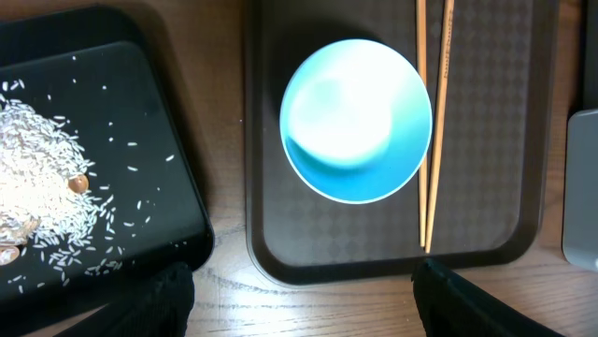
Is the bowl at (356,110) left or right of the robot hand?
To center on the bowl, the arm must translate right.
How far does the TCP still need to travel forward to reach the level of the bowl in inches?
Looking down the gripper's axis, the fingertips are behind the bowl by 7.6 inches.
